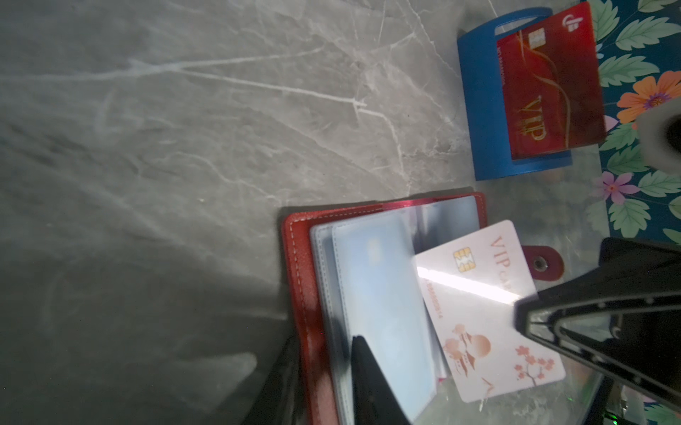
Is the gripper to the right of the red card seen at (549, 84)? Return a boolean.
False
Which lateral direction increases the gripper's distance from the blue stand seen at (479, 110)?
left
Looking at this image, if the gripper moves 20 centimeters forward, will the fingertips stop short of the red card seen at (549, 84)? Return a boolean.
False
